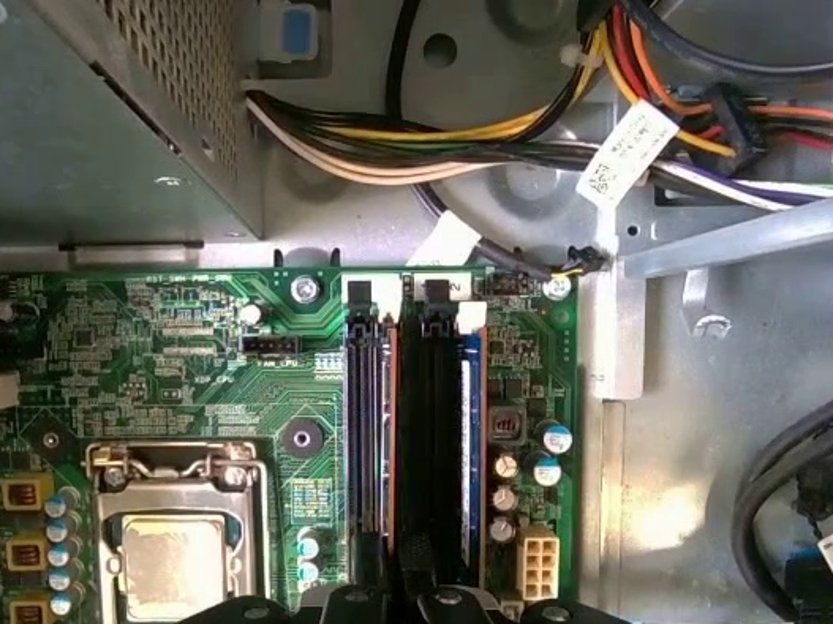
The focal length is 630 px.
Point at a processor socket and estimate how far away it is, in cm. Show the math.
Position in the image: (180, 520)
Opposite edges: (97, 547), (266, 532)
Apparent size = sqrt((266 - 97)**2 + (547 - 532)**2) = 170 px
True size ~ 5.0 cm
Depth = focal length * true size / apparent size = 630 * 5.0 / 170 = 18.5 cm
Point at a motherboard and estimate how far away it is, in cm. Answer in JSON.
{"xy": [82, 458], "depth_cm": 18.6}
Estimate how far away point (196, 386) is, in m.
0.183
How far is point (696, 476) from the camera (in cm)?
20.1
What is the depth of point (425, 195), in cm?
18.2
